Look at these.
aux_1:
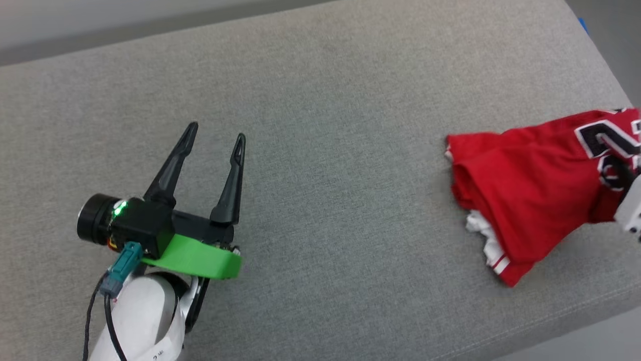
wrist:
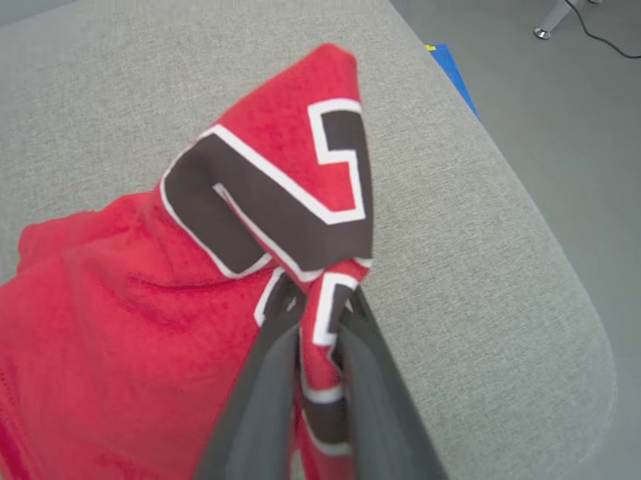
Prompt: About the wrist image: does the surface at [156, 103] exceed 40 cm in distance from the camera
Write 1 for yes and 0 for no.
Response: 0

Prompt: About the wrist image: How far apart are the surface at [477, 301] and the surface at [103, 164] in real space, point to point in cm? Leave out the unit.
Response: 24.9

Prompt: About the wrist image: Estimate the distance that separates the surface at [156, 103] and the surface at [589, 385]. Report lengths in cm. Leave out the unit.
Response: 32.1

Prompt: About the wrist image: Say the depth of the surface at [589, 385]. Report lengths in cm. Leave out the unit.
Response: 17.9

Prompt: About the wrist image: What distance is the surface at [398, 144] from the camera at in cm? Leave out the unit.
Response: 22.6

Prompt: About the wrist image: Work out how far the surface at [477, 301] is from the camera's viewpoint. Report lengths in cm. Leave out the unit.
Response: 19.2

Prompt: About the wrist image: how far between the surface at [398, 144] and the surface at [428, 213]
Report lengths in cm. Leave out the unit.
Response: 5.3

